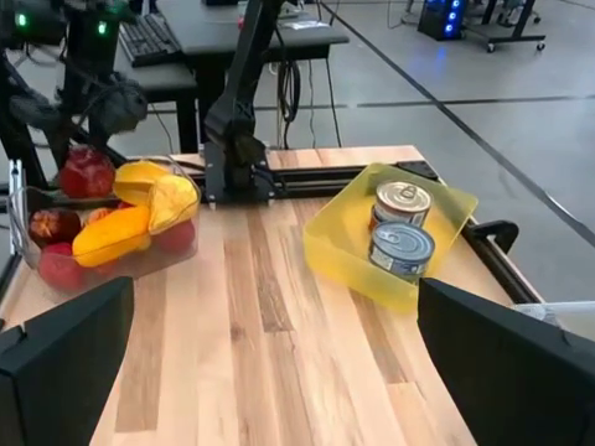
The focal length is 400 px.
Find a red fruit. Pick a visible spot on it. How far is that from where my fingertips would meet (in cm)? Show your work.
Where the fingertips would meet: pixel (278, 293), depth ≈ 10.9 cm
Red fruit: pixel (60, 271), depth ≈ 54.0 cm
Ahead = object depth - fingertip depth = 54.0 - 10.9 = 43.1 cm
Right of the fingertips ≈ -25.1 cm
Down from the fingertips ≈ 4.4 cm
Total distance = √(ahead² + right² + down²) = √(43.1² + (-25.1)² + 4.4²) = 50.1 cm
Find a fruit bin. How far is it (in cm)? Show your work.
Position in the image: (87, 240)
Edges: (18, 252), (198, 196)
Span in the image = √((198 - 18)² + (252 - 196)²) = 189 px
Physical span ≈ 26.9 cm
Depth = focal length · physical span / span in the image = 400 · 26.9 / 189 = 56.9 cm
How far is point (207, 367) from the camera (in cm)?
49.1
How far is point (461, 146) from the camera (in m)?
2.677
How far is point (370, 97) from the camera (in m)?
3.286
